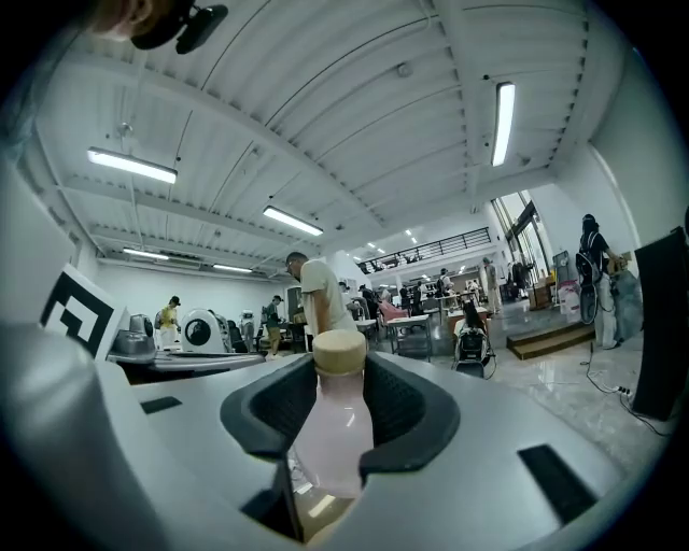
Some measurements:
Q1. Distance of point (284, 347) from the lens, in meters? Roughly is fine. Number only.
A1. 4.1

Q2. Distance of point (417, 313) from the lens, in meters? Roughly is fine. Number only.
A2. 3.5

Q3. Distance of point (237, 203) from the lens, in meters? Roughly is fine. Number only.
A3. 2.2

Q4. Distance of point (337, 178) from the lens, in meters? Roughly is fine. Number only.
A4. 2.0

